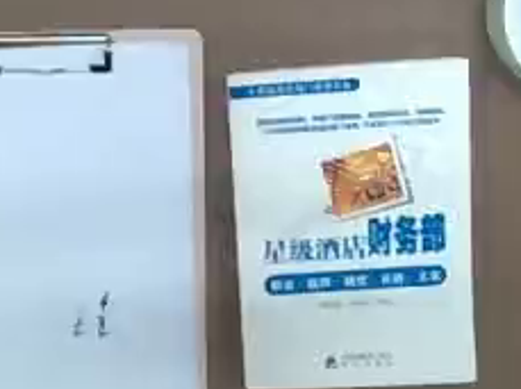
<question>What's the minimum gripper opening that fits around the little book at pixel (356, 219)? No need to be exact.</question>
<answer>17cm</answer>
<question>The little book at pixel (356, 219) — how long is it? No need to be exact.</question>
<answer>25cm</answer>
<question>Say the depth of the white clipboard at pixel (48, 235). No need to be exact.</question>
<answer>65cm</answer>
